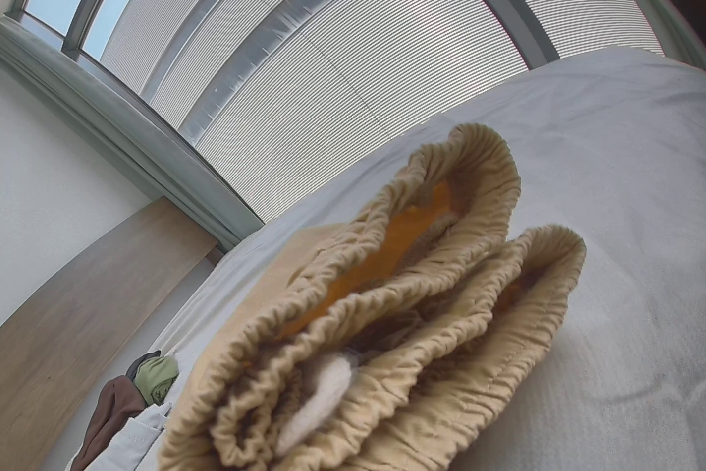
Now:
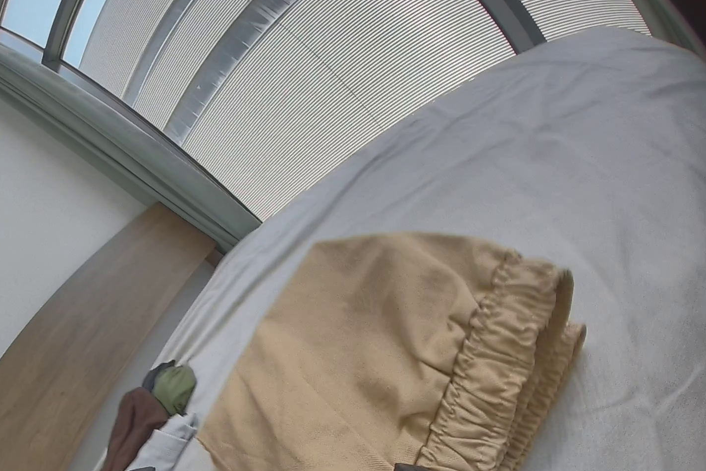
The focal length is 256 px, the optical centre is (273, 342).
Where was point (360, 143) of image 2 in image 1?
[368, 151]
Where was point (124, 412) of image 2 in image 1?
[104, 399]
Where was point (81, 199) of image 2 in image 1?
[88, 187]
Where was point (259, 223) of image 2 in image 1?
[262, 224]
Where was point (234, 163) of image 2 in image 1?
[242, 164]
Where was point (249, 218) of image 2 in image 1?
[253, 219]
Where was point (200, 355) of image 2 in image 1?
[185, 347]
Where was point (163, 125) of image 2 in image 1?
[178, 124]
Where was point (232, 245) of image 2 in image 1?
[233, 245]
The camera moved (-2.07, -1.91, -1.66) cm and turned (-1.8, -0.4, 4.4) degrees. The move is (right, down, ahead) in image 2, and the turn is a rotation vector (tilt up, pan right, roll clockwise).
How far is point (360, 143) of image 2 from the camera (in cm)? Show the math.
In image 1: (368, 151)
Lens distortion: too large to triangulate
Depth ≈ 80.9 cm
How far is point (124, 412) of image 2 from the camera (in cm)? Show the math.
In image 1: (104, 399)
Lens distortion: too large to triangulate
Depth ≈ 49.6 cm
